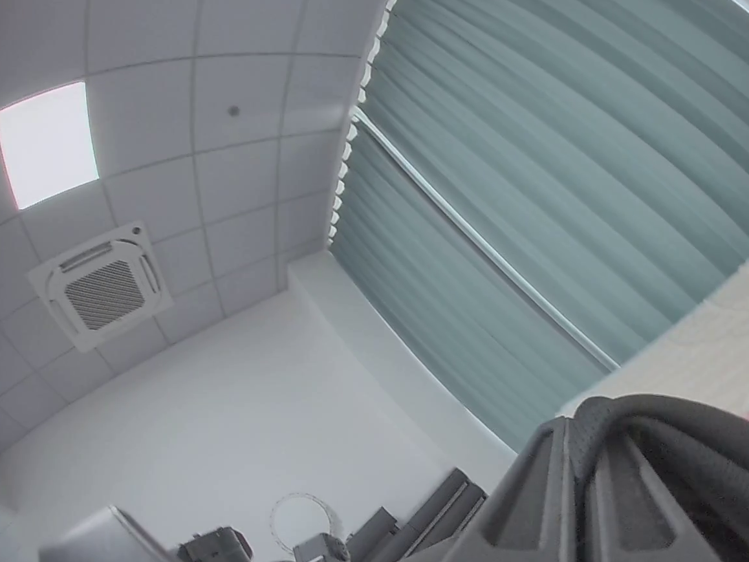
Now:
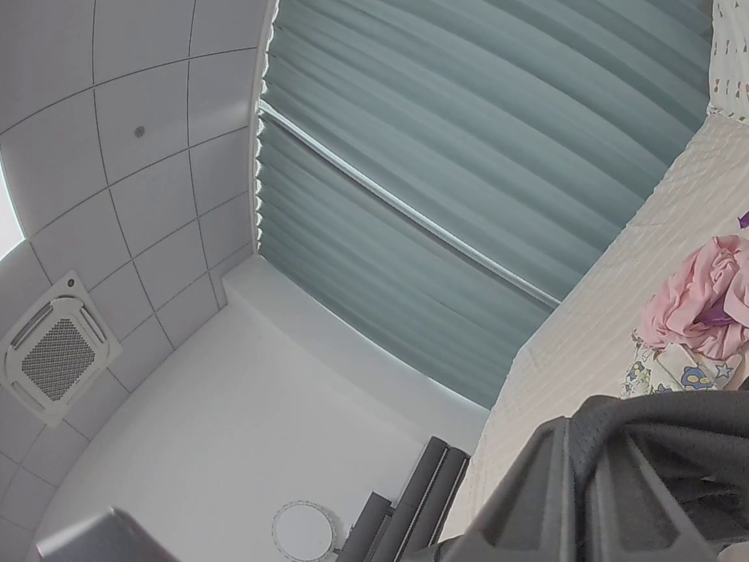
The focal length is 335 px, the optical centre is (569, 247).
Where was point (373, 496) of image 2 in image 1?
[381, 511]
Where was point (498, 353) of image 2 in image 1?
[541, 400]
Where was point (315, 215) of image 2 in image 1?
[389, 227]
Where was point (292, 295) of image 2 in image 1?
[351, 296]
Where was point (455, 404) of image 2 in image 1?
[486, 441]
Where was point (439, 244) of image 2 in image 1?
[505, 281]
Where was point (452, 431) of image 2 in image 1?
[476, 466]
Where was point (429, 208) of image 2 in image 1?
[502, 244]
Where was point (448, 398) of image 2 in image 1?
[480, 432]
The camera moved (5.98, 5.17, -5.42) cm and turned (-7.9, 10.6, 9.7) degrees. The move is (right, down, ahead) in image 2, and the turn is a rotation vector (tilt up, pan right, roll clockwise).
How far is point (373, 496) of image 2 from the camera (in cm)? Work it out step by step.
Same point in image 1: (381, 511)
Lens distortion: too large to triangulate
Depth by eye ≈ 186.7 cm
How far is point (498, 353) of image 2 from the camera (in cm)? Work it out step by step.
Same point in image 1: (541, 400)
Lens distortion: too large to triangulate
Depth by eye ≈ 248.3 cm
